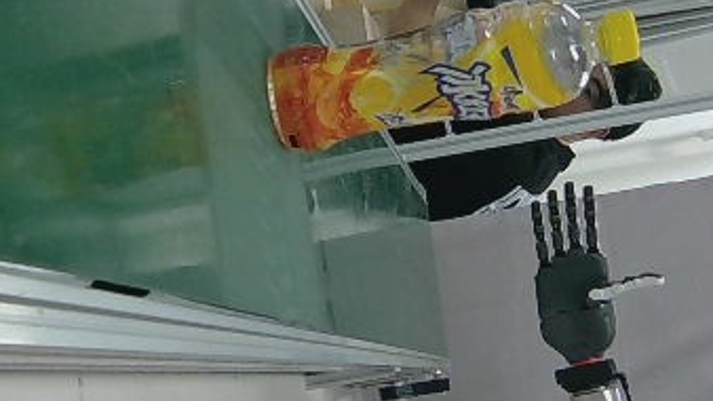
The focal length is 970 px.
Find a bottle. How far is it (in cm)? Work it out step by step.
Position in the image: (509, 58)
Endpoints: (445, 21), (462, 118)
Span in the image = sqrt((462 - 445)^2 + (118 - 21)^2) = 98 px
Real span: about 6.0 cm
Distance = focal length * real span / span in the image = 970 * 6.0 / 98 = 59.4 cm
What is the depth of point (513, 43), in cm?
57.3
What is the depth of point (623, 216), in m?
1.83
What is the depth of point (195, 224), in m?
0.40
